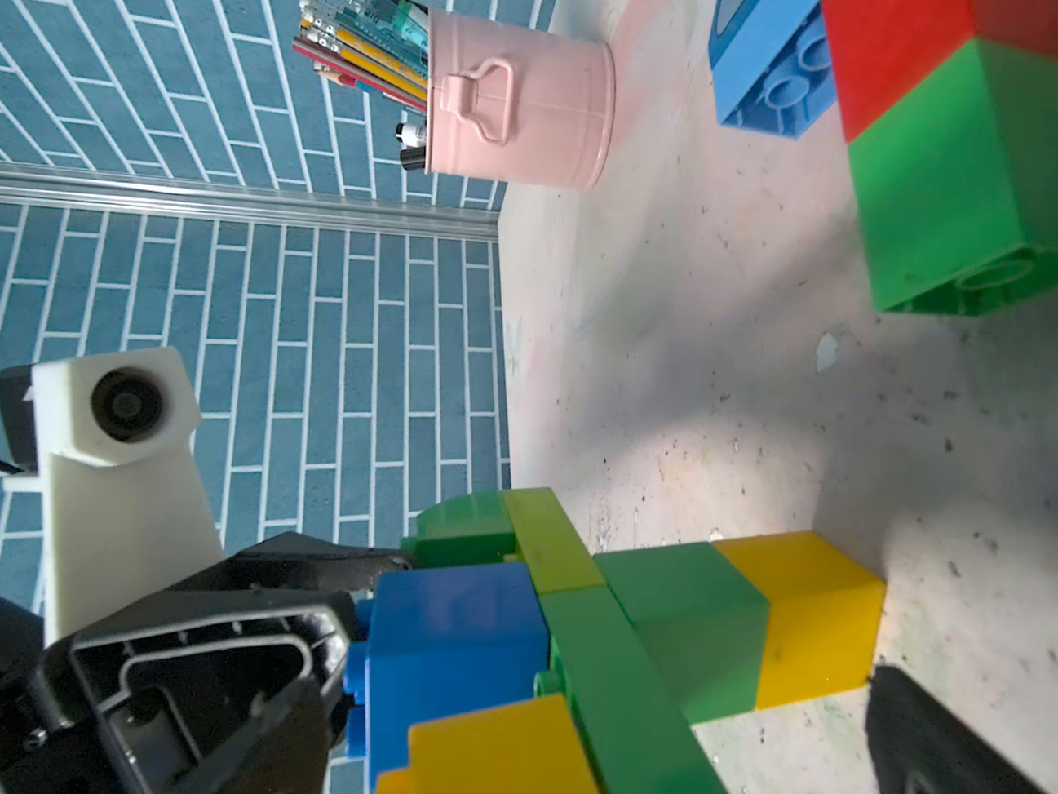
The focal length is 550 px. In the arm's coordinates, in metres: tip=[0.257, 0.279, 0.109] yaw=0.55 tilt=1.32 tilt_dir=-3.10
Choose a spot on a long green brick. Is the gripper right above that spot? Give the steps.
Long green brick: at (664, 793)
Spot straight below the gripper: (1018, 632)
Error right in the image ≈ 0.011 m (measured in the arm's xy plane; from this camera angle, the point appears left of the landing spot)
Error up in the image ≈ -0.010 m
Image right, in the arm's axes = (cos(yaw), sin(yaw)) = (cos(0.55), sin(0.55)) = (0.853, 0.523)
Image up, in the arm's axes = (-sin(yaw), cos(yaw)) = (-0.523, 0.853)
Move = error right · image right + error up · image up = 0.011 · (0.853, 0.523) + (-0.010) · (-0.523, 0.853) = (0.015, -0.003) m
New position = tip + move = (0.257, 0.279) + (0.015, -0.003) = (0.272, 0.276) m
Distance to move = √(0.015² + (-0.003)²) = 0.015 m
Lined up (within 0.02 m)? 0.015 < 0.02, so yes
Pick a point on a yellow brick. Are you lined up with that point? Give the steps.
Yellow brick: at (827, 596)
Spot straight below the gripper: (1018, 632)
Error right in the image ≈ -0.033 m
Error up in the image ≈ -0.001 m
Image right, in the arm's axes = (cos(yaw), sin(yaw)) = (cos(0.55), sin(0.55)) = (0.853, 0.523)
Image up, in the arm's axes = (-sin(yaw), cos(yaw)) = (-0.523, 0.853)
Move = error right · image right + error up · image up = -0.033 · (0.853, 0.523) + (-0.001) · (-0.523, 0.853) = (-0.028, -0.018) m
New position = tip + move = (0.257, 0.279) + (-0.028, -0.018) = (0.229, 0.261) m
Distance to move = √((-0.028)² + (-0.018)²) = 0.033 m
Lined up (within 0.02 m)? 0.033 ≥ 0.02, so no
